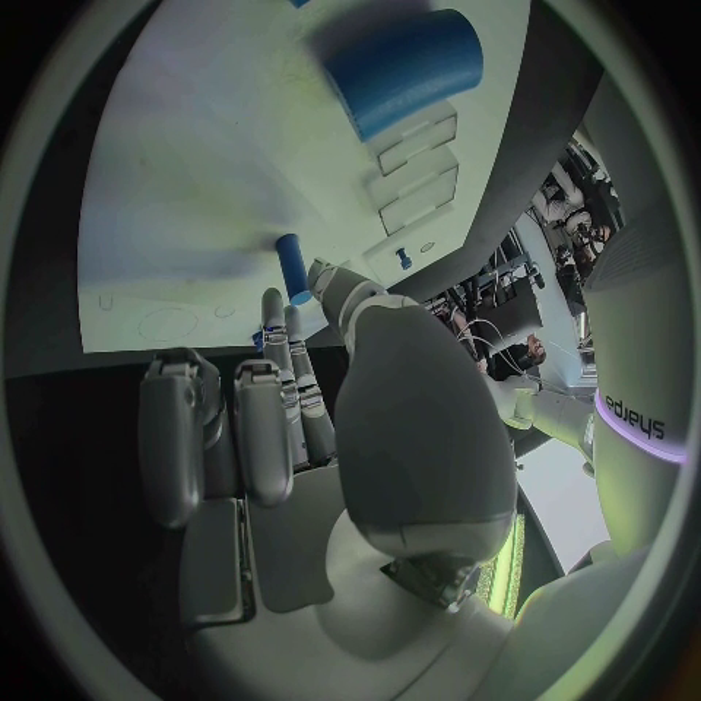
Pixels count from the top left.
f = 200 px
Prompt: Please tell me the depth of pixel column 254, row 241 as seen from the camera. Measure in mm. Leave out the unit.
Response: 129

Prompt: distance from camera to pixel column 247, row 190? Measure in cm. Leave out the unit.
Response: 9.0

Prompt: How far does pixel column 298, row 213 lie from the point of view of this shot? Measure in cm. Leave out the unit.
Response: 12.5

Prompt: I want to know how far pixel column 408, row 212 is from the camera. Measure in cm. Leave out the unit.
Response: 14.0

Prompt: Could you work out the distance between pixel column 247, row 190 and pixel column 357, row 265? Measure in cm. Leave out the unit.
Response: 15.2

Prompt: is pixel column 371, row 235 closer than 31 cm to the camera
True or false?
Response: true

